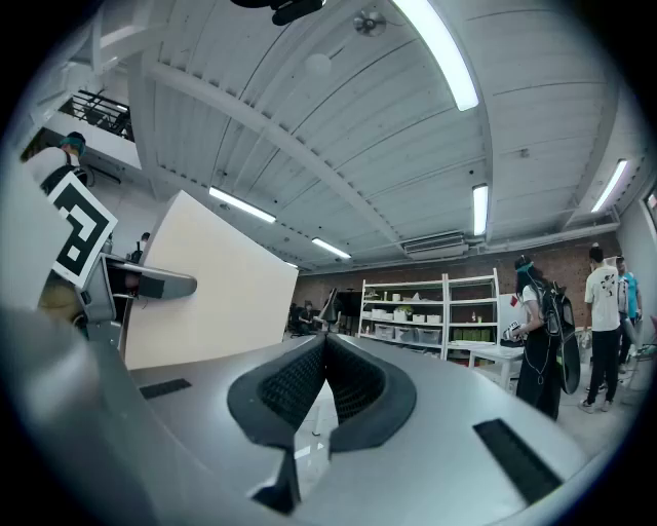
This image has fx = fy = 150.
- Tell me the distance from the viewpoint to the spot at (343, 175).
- 2077 millimeters.
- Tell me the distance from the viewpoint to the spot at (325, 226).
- 3505 millimeters.
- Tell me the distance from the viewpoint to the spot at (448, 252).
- 2999 millimeters.
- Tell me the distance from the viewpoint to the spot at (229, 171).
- 2115 millimeters.
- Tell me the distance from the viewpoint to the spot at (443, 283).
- 2684 millimeters.
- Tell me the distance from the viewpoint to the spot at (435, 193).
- 2023 millimeters.
